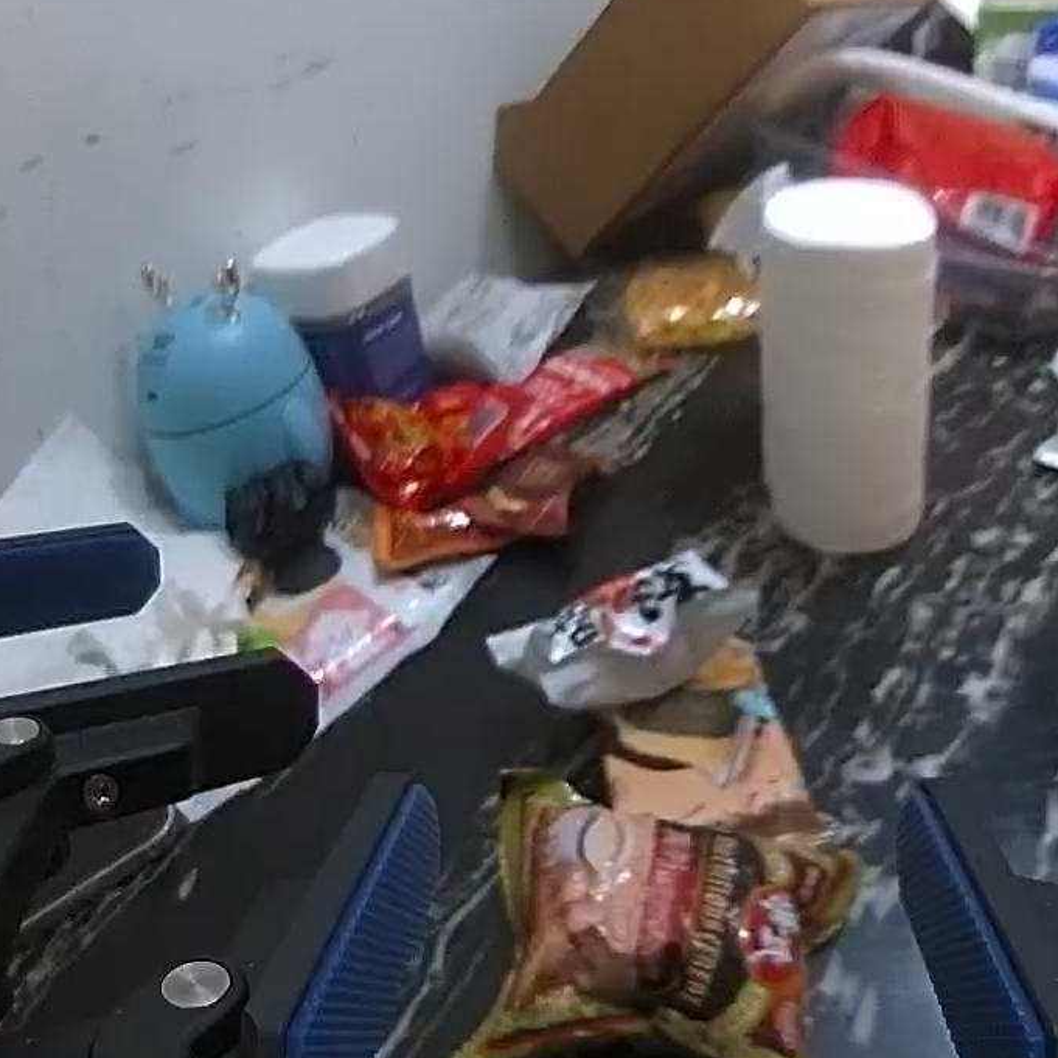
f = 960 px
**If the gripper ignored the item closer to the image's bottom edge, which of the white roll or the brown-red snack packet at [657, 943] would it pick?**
the white roll

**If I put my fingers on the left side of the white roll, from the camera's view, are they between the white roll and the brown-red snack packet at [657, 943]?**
yes

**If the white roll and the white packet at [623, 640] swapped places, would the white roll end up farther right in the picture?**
no

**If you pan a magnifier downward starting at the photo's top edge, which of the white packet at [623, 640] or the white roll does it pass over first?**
the white roll

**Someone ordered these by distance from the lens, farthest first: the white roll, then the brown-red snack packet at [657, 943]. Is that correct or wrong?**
correct

